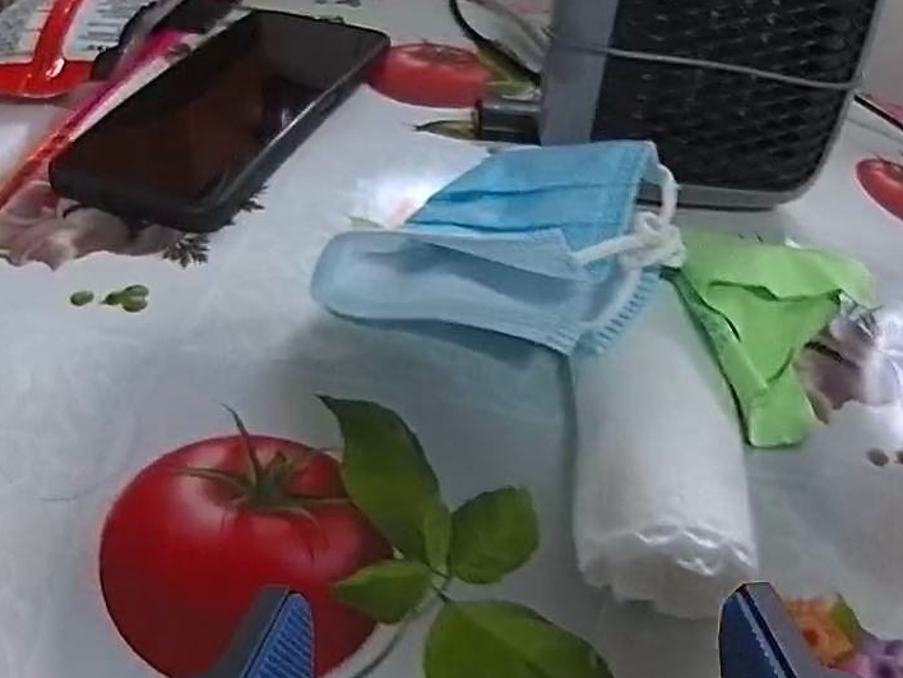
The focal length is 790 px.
Which direction must the white towel at column 658, row 508 be moved, horizontally, to be centred in the photograph?
(A) left (B) right
Answer: (A) left
Is the width of the white towel at column 658, row 508 over 8 cm?
(A) No (B) Yes
Answer: (A) No
To bring the green cloth at column 758, row 301 to the black phone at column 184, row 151, should the robot move it toward the left or the right side of the image?
(A) left (B) right
Answer: (A) left
